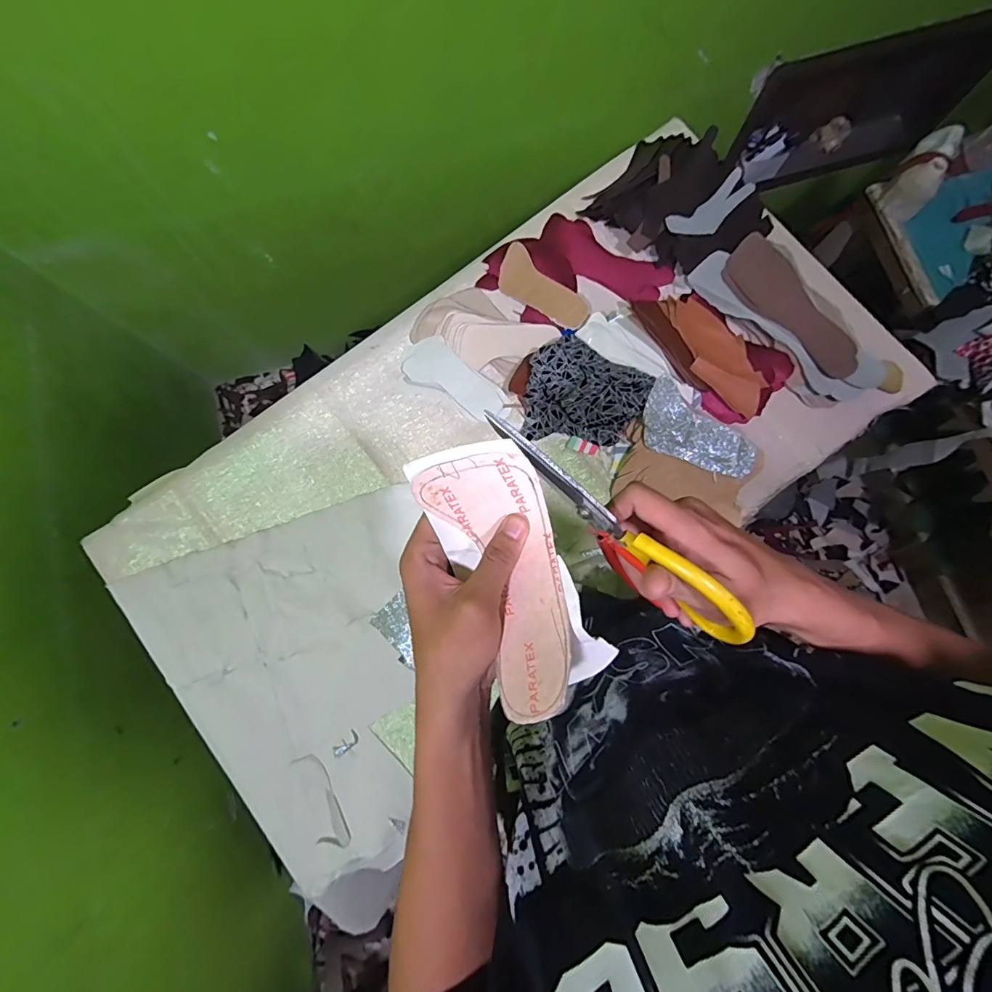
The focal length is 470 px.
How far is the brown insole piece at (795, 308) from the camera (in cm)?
72.6
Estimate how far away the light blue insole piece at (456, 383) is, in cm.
75.2
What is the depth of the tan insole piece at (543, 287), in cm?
76.0
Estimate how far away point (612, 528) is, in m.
0.28
